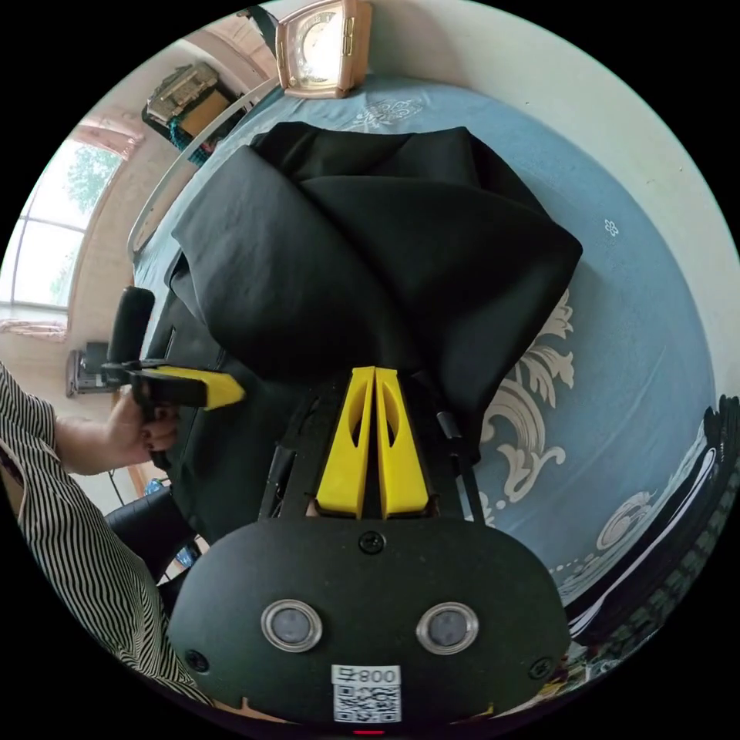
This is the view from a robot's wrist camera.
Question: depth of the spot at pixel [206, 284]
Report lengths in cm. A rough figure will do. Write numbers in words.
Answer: Twenty-eight centimetres

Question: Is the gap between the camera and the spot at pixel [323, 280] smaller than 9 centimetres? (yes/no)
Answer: No

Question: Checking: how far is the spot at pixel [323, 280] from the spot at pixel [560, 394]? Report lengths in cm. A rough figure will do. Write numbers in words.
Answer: Thirty-two centimetres

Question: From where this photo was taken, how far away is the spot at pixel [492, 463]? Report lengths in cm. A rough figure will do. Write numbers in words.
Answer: Twenty-four centimetres

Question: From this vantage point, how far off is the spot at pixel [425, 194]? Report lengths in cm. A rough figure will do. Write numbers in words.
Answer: Eighteen centimetres

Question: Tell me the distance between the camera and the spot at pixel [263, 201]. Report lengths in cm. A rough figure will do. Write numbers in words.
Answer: Twenty-three centimetres

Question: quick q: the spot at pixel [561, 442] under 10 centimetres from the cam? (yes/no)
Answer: No

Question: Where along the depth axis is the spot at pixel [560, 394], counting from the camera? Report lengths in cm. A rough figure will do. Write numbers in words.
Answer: Twenty-one centimetres

